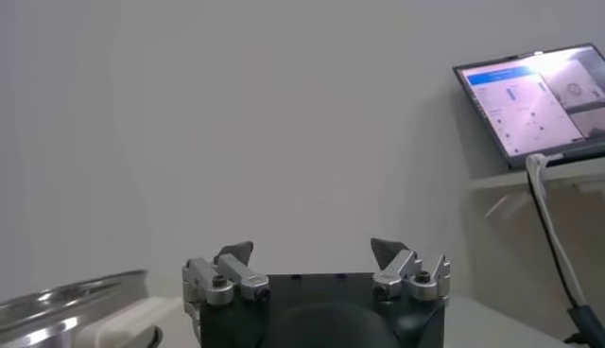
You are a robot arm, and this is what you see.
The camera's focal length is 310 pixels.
From the viewpoint of this photo, pixel (496,190) is 0.571 m away.
Pixel (591,244) is at a depth of 0.611 m.
Between pixel (70,43) and pixel (405,180), the distance is 0.709 m.
Going straight from pixel (475,82) to pixel (112,121) covers 0.713 m.
Relative to the camera, pixel (534,243) sits at a depth of 0.615 m.
Between pixel (534,243) and pixel (591,244), the distance is 0.109 m.
From the lens, pixel (405,180) is about 0.623 m away.
